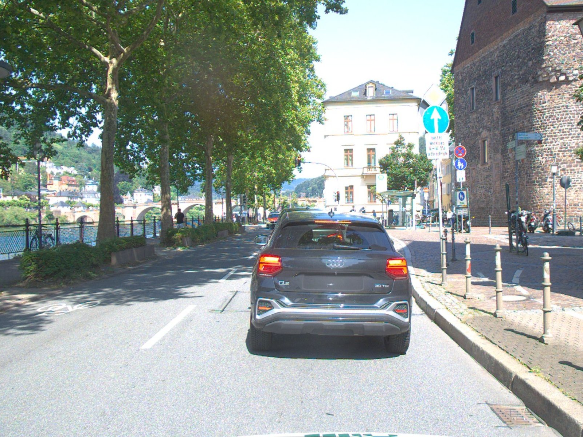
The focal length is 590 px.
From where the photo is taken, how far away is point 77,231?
2566cm

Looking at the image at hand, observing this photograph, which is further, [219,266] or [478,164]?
[478,164]

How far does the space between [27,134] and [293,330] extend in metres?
20.2

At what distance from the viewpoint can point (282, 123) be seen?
36628 mm

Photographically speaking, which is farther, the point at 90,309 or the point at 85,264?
the point at 85,264

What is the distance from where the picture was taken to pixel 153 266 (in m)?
18.6

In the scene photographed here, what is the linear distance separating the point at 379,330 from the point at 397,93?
66892 millimetres

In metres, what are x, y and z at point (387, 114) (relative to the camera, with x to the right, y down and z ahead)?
(11.40, -11.78, 69.08)

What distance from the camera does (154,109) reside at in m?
26.2

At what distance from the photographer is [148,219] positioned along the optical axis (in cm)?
3704

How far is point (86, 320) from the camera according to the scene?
8905 millimetres

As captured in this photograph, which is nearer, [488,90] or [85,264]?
[85,264]

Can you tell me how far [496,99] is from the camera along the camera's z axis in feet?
155

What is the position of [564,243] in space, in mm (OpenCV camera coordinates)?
(10208, 906, 21541)

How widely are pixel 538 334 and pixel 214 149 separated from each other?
136ft

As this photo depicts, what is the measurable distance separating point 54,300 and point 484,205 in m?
43.2

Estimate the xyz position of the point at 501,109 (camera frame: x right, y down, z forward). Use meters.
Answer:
(16.62, -8.25, 45.86)

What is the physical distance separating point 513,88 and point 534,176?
7.14m

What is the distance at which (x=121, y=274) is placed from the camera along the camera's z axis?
645 inches

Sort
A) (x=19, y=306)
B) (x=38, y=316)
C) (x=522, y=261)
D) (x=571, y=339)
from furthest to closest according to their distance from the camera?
(x=522, y=261) → (x=19, y=306) → (x=38, y=316) → (x=571, y=339)

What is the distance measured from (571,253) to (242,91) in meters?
22.4

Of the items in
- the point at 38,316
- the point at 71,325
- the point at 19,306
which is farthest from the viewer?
the point at 19,306

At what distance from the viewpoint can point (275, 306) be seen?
6.03m
